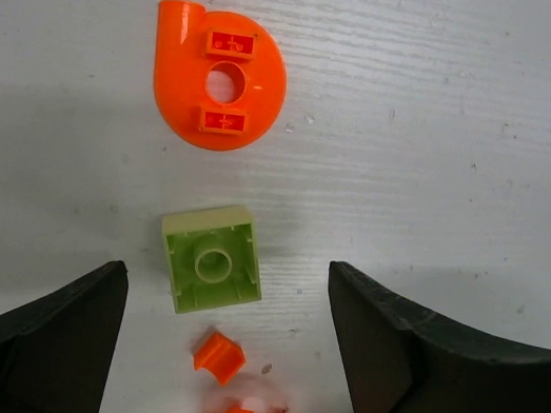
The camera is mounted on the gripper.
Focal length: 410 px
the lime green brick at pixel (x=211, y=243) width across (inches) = 1.2
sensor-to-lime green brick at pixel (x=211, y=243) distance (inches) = 5.6
